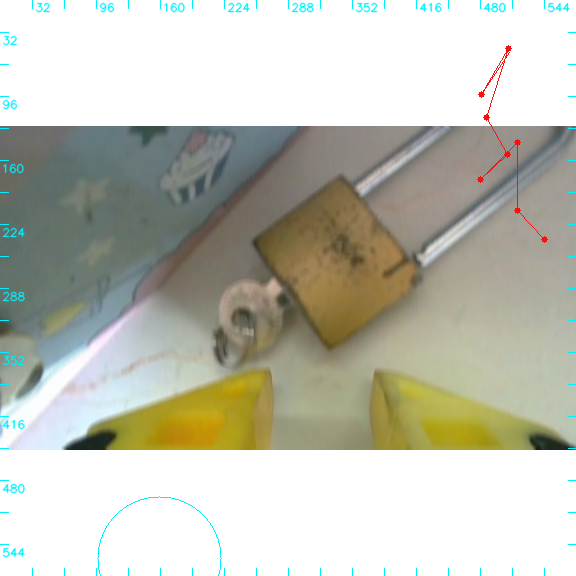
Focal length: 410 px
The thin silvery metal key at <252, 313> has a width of 1.5 centimetres.
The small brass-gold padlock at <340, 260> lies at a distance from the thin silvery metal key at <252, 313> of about 2.4 centimetres.
